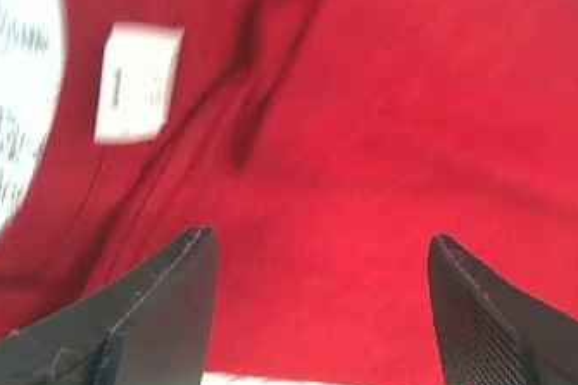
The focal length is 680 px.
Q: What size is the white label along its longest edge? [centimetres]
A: My estimate is 3.0 cm.
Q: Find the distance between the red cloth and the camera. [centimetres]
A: 19.1 cm.
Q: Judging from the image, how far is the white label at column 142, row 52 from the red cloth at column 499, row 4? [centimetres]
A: About 9.9 cm apart.
